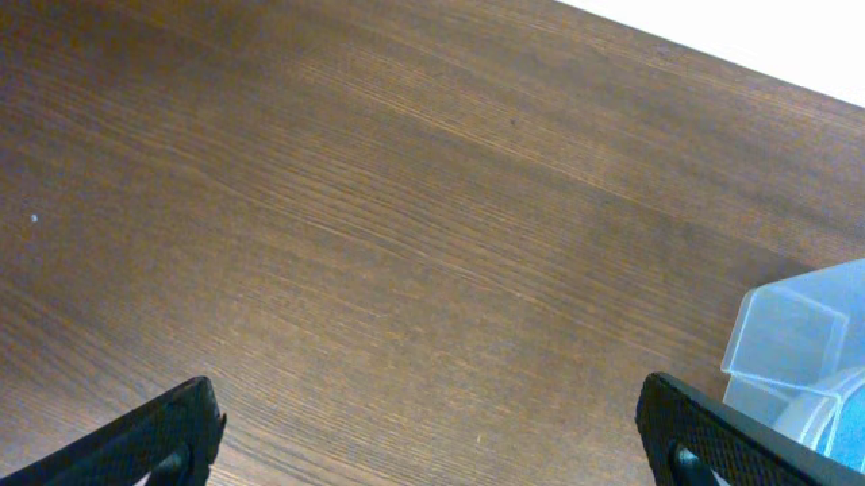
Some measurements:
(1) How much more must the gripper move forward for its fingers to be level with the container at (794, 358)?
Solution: The container at (794, 358) is 169 millimeters ahead.
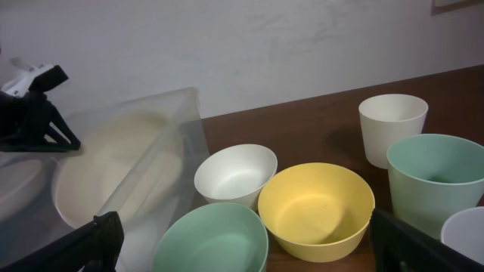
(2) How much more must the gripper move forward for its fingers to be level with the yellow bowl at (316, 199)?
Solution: The yellow bowl at (316, 199) is 183 millimeters ahead.
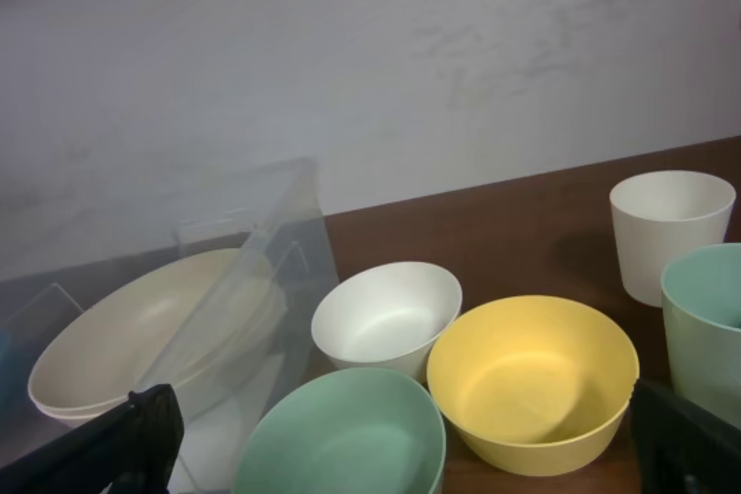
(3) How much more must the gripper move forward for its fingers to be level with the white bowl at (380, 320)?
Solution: The white bowl at (380, 320) is 264 millimeters ahead.
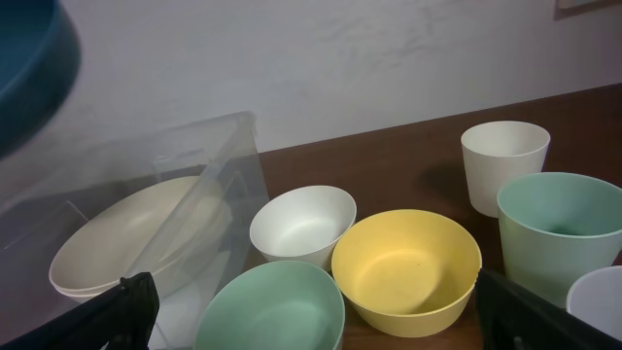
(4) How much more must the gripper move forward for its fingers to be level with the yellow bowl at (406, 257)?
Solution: The yellow bowl at (406, 257) is 182 millimeters ahead.
